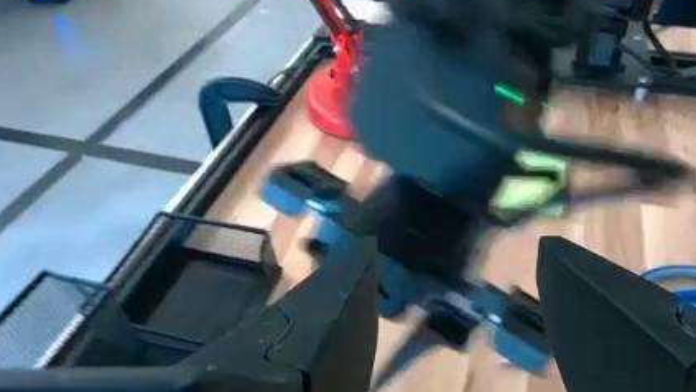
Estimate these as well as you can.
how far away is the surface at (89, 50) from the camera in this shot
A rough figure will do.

2.84 metres

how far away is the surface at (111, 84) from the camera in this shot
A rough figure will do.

2.56 metres

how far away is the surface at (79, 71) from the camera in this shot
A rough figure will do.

2.68 metres

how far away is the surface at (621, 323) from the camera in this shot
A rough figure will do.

0.07 metres

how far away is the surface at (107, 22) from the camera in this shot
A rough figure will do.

3.07 metres

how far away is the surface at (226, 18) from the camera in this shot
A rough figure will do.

2.95 metres

